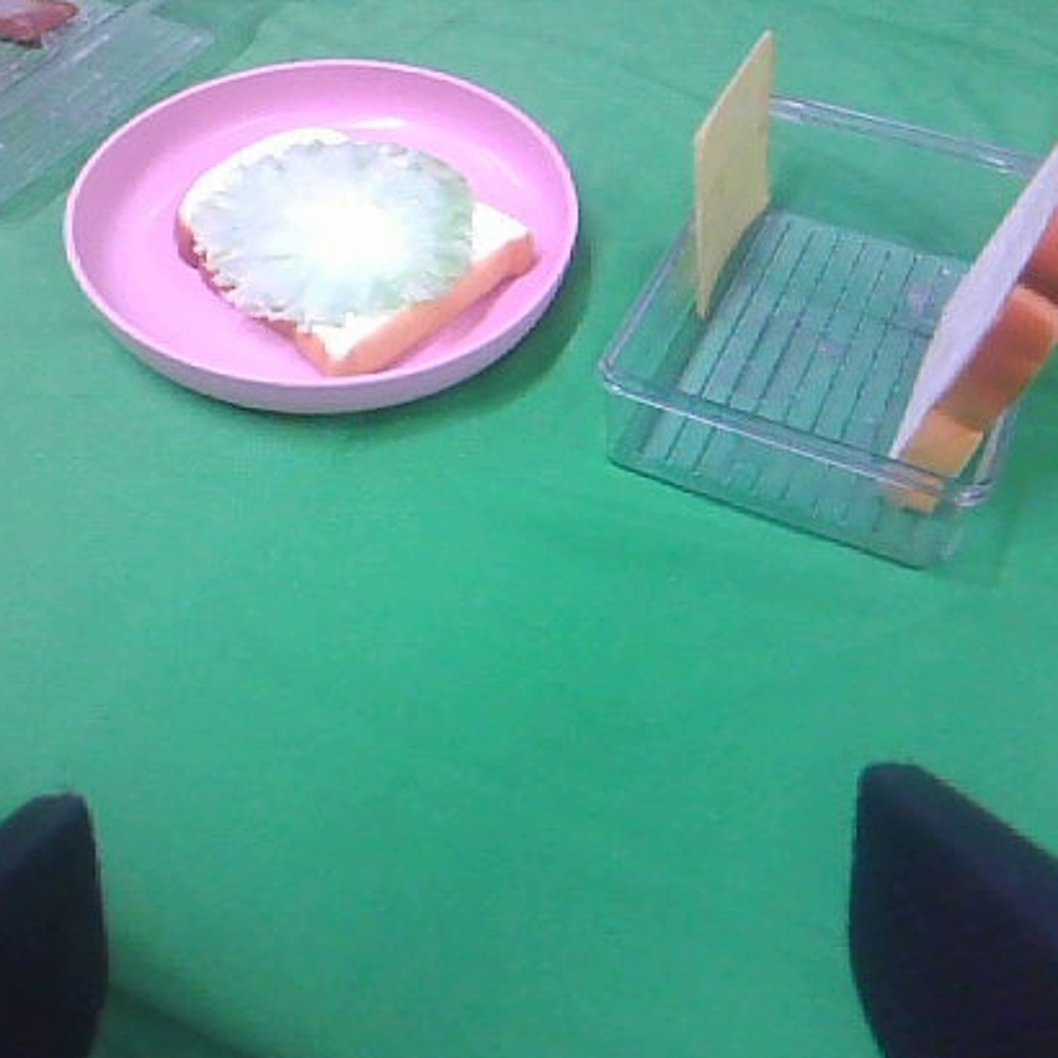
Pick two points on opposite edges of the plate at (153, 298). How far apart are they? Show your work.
Actual size ≈ 20.1 cm
Edges: (65, 236), (574, 236)
Size in the image = 574 − 65 = 509 px
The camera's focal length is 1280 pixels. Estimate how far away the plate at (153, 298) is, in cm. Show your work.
Depth = focal length × actual size / size in the image = 1280 × 20.1 / 509 = 50.5 cm
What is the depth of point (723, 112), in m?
0.49
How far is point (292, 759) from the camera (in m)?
0.39
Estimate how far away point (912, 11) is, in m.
0.68
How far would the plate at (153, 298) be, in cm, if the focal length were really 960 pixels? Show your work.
Depth = focal length × actual size / size in the image = 960 × 20.1 / 509 = 37.9 cm
